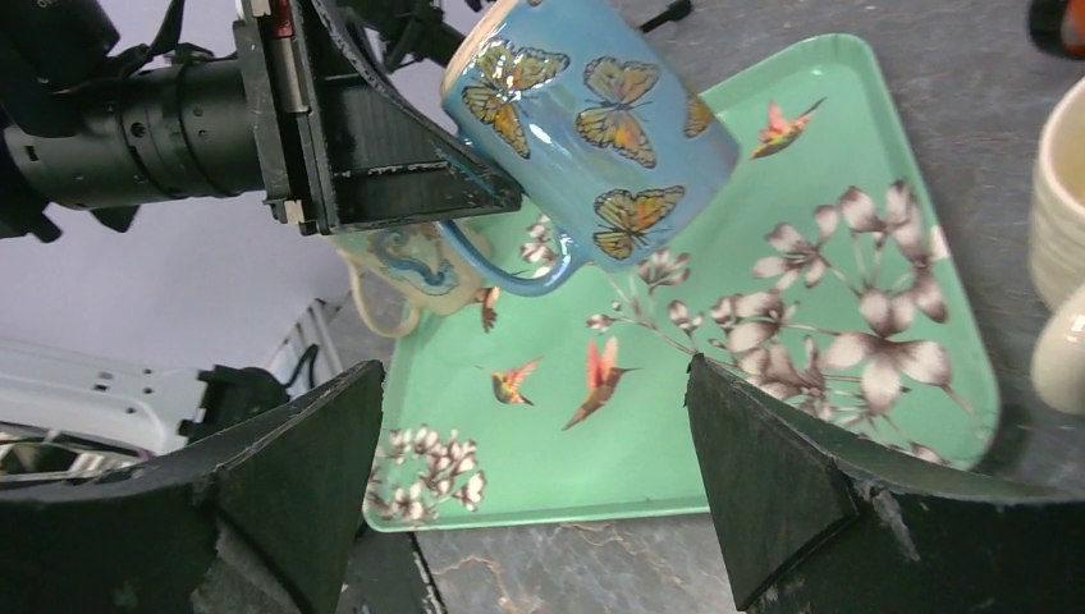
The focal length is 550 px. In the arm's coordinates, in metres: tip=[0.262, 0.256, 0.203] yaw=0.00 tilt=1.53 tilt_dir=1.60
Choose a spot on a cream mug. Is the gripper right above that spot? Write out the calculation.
Cream mug: pixel (1056, 229)
Going straight down, the gripper lands at: (781, 523)
Gap right in the picture ≈ 0.138 m
Gap up in the picture ≈ 0.063 m
Picture right, in the arm's axes = (cos(yaw), sin(yaw)) = (cos(0.00), sin(0.00)) = (1.000, 0.000)
Picture up, in the arm's axes = (-sin(yaw), cos(yaw)) = (0.000, 1.000)
Move = gap right × picture right + gap up × picture up = 0.138 × (1.000, 0.000) + 0.063 × (0.000, 1.000) = (0.138, 0.063) m
New position = tip + move = (0.262, 0.256) + (0.138, 0.063) = (0.400, 0.319) m
Length of the move = √(0.138² + 0.063²) = 0.152 m
Lined up (within 0.02 m)? 0.152 ≥ 0.02, so no
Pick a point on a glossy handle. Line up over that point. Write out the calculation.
Glossy handle: pixel (555, 275)
Going straight down, the gripper lands at: (781, 523)
Gap right in the picture ≈ -0.038 m
Gap up in the picture ≈ 0.093 m
Picture right, in the arm's axes = (cos(yaw), sin(yaw)) = (cos(0.00), sin(0.00)) = (1.000, 0.000)
Picture up, in the arm's axes = (-sin(yaw), cos(yaw)) = (0.000, 1.000)
Move = gap right × picture right + gap up × picture up = -0.038 × (1.000, 0.000) + 0.093 × (0.000, 1.000) = (-0.038, 0.093) m
New position = tip + move = (0.262, 0.256) + (-0.038, 0.093) = (0.224, 0.349) m
Length of the move = √((-0.038)² + 0.093²) = 0.100 m
Lined up to begin with (within 0.02 m)? 0.100 ≥ 0.02, so no
